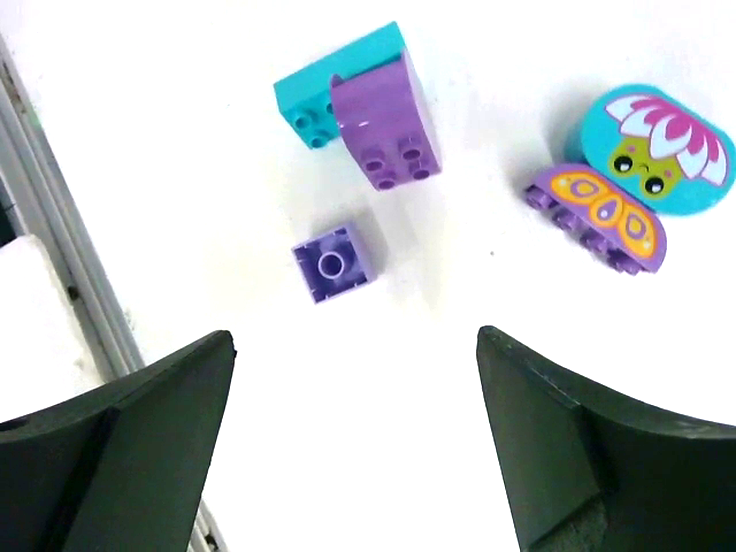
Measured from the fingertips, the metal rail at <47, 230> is 244 millimeters away.
